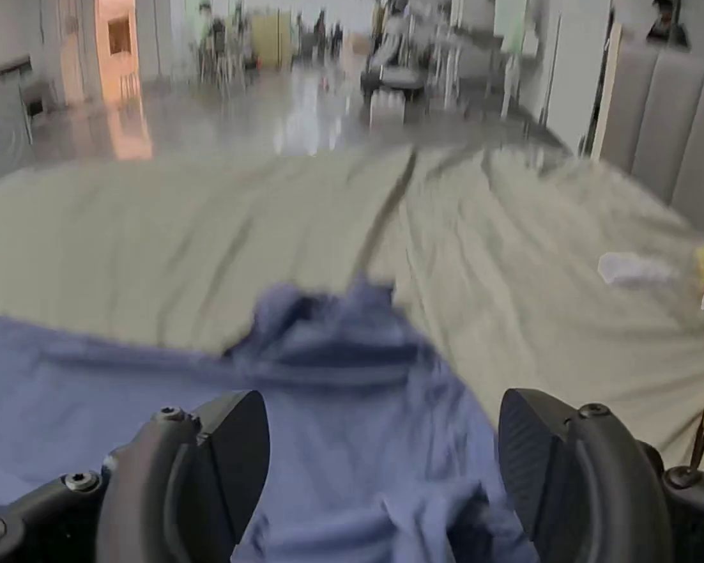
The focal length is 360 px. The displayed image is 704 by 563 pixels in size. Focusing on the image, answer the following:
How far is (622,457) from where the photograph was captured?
0.181 feet

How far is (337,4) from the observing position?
5444mm

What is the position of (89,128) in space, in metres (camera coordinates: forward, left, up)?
(3.830, 3.640, 1.930)

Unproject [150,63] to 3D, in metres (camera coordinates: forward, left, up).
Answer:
(5.258, 3.865, 3.860)

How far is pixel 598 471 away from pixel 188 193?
74.9 centimetres

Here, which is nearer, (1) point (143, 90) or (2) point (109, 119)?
(2) point (109, 119)

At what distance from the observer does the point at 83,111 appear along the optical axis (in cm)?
482.1

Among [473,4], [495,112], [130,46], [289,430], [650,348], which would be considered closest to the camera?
[289,430]

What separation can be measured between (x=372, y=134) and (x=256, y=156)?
214.5 centimetres

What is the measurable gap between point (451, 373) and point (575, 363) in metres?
0.139

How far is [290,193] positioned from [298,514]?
0.536m

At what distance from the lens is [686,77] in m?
0.443

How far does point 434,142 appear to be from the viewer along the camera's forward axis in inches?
100.61

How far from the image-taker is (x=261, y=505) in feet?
0.790

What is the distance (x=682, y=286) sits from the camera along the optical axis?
0.387 meters

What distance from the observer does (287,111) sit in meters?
3.544

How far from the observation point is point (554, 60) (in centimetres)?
246.3

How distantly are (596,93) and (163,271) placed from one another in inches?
104.37

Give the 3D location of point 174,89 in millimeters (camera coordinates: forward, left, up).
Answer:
(5201, 3157, 3185)

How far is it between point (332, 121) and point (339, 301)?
10.267 ft

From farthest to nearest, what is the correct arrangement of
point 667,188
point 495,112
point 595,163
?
1. point 495,112
2. point 595,163
3. point 667,188

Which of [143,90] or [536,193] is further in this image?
[143,90]

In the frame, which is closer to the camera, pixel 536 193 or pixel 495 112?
pixel 536 193
